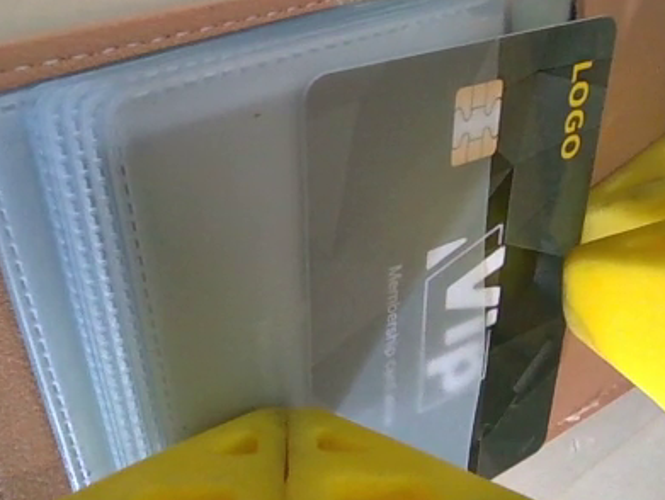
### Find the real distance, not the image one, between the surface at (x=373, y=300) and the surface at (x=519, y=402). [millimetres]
50

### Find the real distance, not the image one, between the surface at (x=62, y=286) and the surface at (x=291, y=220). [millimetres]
28

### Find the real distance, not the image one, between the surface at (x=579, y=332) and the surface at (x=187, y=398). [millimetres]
69

